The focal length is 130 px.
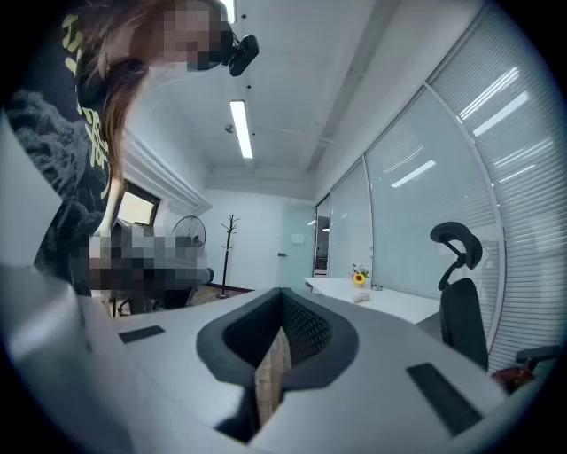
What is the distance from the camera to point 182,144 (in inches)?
84.55

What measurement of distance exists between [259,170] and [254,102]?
1864 mm

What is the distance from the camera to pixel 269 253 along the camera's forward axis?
10.062 ft

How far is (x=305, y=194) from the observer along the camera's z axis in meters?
3.525

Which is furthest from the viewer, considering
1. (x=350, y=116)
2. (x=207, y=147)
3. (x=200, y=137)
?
(x=207, y=147)

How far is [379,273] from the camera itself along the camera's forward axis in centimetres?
108.4

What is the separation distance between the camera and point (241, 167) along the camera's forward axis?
3.568m

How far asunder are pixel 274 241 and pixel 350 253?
1.866 meters

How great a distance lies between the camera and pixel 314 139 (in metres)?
2.480

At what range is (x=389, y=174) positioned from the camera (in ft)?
3.503

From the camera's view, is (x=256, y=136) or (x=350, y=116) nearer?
(x=350, y=116)

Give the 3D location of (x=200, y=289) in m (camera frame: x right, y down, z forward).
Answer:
(-1.856, 1.471, 2.498)

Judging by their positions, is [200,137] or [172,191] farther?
[200,137]

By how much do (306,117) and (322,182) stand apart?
4.824ft

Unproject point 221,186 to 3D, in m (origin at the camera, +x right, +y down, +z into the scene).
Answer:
(-1.700, -0.990, 3.372)

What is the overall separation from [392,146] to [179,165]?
3.503 m

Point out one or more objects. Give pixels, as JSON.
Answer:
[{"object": "pedestal fan", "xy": [188, 232]}]

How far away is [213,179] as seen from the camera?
340.7cm
